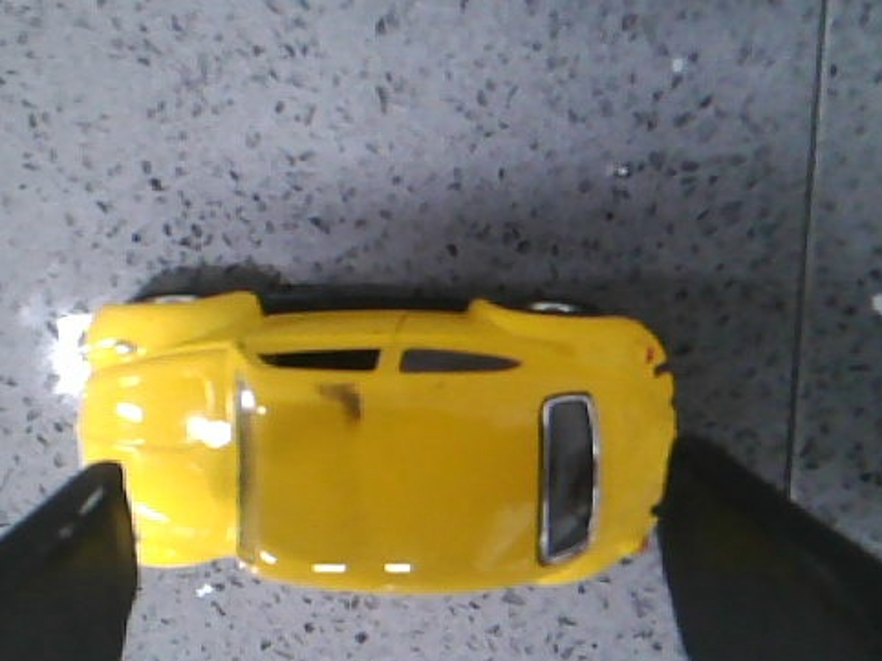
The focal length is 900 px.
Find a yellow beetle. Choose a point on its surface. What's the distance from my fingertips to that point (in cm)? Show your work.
Where the fingertips would meet: pixel (412, 519), depth ≈ 11.7 cm
Yellow beetle: pixel (482, 444), depth ≈ 13.3 cm
Forward = object depth - fingertip depth = 13.3 - 11.7 = 1.6 cm
Right of the fingertips ≈ 1.1 cm
Down from the fingertips ≈ -0.7 cm
Straight-line distance = sqrt(forward^2 + right^2 + down^2) = sqrt(1.6^2 + 1.1^2 + (-0.7)^2) = 2.1 cm
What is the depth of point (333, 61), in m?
0.166
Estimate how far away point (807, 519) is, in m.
0.092
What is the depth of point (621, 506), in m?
0.142
